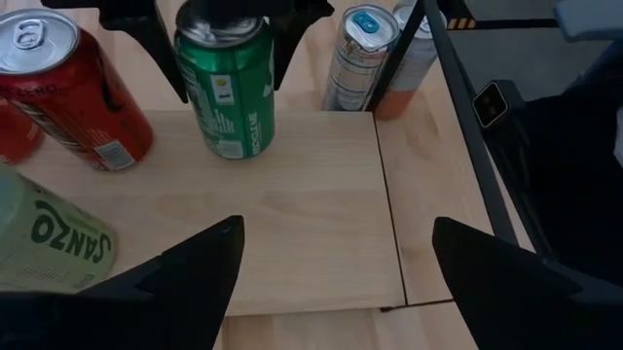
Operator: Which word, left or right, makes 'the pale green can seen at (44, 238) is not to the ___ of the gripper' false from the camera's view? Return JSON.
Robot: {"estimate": "left"}
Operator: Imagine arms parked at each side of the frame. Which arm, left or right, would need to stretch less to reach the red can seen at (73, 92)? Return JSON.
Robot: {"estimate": "left"}
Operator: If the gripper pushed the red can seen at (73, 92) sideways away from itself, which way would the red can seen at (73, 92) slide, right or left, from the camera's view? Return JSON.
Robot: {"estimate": "left"}
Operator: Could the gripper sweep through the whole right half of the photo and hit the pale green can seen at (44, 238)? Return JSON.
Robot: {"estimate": "no"}
